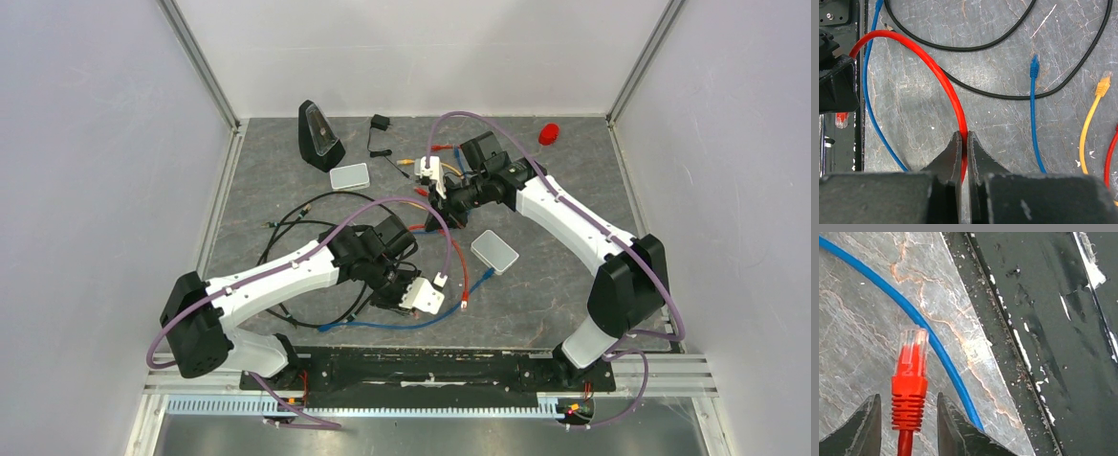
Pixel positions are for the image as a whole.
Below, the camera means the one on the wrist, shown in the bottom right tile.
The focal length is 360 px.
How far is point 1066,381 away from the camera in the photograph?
0.27 metres

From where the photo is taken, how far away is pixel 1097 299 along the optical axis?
261mm

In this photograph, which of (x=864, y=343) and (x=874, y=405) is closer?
(x=874, y=405)

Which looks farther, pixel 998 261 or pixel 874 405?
pixel 998 261

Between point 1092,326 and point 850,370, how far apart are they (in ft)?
0.57

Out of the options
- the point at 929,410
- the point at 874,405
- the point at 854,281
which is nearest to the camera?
the point at 874,405

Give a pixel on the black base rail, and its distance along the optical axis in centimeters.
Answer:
(1069, 284), 25.8 centimeters

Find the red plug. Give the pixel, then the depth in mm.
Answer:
[909, 376], 139 mm

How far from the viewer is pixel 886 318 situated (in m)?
0.25

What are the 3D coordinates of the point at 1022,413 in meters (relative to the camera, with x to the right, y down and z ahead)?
(0.040, 0.052, 0.275)

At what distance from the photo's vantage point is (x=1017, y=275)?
0.25m

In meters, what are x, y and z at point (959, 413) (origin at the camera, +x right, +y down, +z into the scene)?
(-0.003, 0.023, 0.119)

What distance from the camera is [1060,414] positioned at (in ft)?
0.91

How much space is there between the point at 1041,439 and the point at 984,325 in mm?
100

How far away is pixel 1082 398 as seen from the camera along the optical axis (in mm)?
276

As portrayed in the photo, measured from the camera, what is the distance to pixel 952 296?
251 millimetres

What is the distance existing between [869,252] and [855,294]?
3.0cm

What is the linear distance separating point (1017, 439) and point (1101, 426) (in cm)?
6.3

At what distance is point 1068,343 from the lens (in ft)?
0.88

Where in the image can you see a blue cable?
[831, 247]
